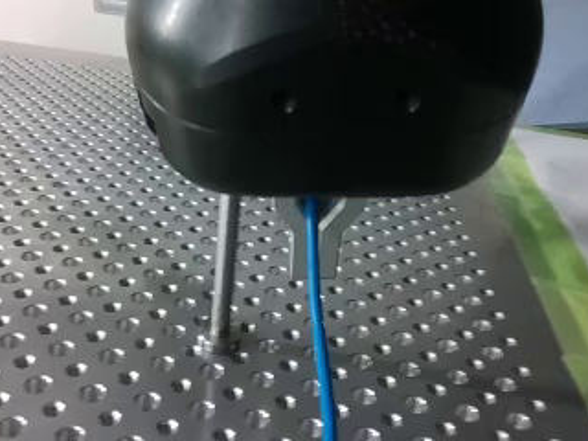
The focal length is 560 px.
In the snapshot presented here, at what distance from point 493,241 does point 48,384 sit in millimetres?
265

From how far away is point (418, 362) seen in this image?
237 millimetres

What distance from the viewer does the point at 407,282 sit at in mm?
299

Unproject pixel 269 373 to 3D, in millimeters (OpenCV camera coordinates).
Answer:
(-10, 61, 219)

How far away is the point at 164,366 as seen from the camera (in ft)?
0.71

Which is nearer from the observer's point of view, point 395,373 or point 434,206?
point 395,373

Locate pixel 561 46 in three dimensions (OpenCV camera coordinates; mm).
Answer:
(316, -206, 684)

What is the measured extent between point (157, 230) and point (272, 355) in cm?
11.4

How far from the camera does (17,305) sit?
0.765ft

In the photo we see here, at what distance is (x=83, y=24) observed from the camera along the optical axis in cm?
106.3

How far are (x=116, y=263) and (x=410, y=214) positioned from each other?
19.1 cm

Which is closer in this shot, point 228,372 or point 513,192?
point 228,372

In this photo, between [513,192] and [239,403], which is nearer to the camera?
[239,403]

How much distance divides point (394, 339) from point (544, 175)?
0.29m

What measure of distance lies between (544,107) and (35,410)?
0.63m

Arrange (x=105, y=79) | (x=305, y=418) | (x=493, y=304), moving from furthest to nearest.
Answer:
(x=105, y=79)
(x=493, y=304)
(x=305, y=418)

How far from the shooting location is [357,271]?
297mm

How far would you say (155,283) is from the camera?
26.1cm

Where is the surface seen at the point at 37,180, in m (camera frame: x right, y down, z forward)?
(-0.157, -0.024, 0.339)

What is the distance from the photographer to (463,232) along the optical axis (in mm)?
355

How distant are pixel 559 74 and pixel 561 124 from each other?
0.224ft

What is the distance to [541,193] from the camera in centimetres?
43.6

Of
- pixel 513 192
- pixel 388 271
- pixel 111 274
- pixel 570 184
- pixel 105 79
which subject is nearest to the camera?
pixel 111 274
